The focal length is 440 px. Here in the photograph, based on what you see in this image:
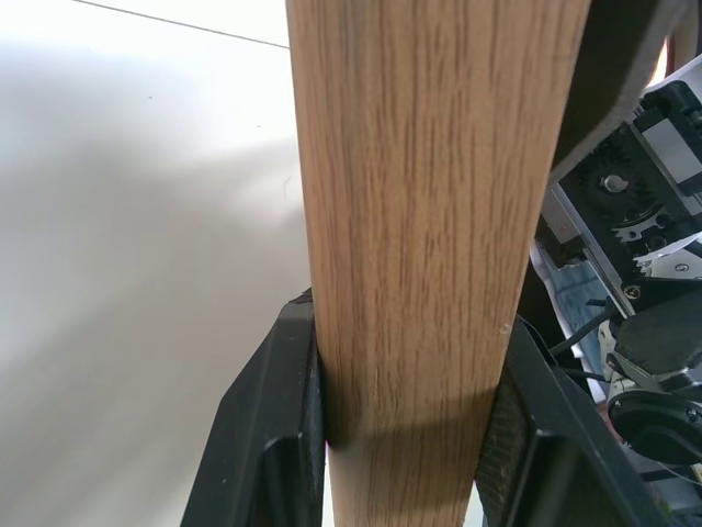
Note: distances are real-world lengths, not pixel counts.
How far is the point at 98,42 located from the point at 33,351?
19.8 cm

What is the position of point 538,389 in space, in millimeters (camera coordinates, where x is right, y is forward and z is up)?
(27, 62, -18)

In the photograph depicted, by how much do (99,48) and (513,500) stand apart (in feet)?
1.017

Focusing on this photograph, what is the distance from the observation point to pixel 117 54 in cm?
26.7

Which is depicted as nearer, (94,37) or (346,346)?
(346,346)

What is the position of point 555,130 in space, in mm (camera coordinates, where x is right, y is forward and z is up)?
(25, 52, 16)

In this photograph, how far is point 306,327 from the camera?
7.3 cm

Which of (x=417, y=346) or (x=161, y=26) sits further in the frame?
(x=161, y=26)

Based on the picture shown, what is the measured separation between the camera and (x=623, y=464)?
55 millimetres

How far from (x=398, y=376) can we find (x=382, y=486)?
26 mm

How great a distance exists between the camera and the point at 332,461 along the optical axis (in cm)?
8.0

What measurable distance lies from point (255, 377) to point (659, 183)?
143mm

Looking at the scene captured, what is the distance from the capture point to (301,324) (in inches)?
2.92

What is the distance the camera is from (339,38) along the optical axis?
0.048 m

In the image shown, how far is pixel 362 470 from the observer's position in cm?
7.4

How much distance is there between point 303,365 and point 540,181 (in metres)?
0.042

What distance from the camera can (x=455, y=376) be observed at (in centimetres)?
6.4

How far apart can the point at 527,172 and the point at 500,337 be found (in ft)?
0.076

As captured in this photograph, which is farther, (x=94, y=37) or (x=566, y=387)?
(x=94, y=37)

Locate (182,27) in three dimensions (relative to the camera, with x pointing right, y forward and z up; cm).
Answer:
(-12.9, 32.8, 18.2)

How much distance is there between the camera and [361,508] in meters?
0.081
